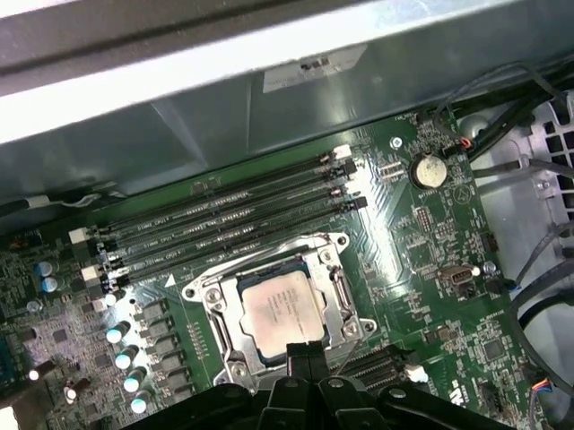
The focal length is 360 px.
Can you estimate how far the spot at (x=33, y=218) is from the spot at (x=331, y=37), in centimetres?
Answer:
18.1
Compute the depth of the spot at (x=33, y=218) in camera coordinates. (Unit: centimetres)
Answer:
17.9
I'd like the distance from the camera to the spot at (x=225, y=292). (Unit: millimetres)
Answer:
201
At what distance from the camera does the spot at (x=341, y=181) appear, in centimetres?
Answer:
20.8
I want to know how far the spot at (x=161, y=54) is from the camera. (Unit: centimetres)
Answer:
6.0
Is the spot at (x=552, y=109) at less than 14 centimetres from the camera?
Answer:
no
